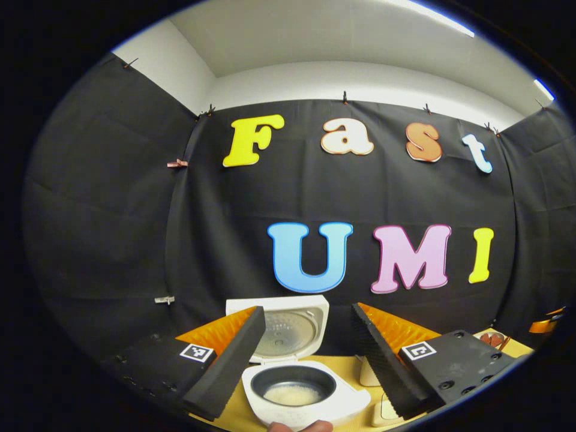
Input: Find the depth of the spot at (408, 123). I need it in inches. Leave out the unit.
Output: 29.3
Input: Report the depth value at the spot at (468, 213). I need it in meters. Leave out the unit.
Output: 0.592
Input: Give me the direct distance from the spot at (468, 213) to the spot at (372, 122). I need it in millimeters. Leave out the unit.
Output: 695
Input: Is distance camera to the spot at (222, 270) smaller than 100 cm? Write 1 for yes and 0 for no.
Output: 1
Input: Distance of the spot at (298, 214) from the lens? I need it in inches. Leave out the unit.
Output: 29.5
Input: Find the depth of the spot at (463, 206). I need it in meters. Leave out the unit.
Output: 0.604
